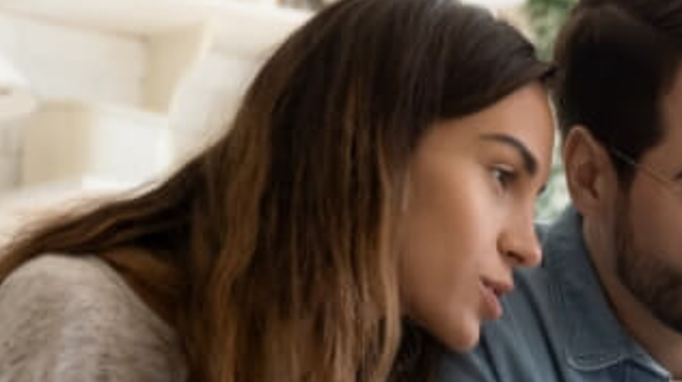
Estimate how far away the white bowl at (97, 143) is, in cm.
346.1
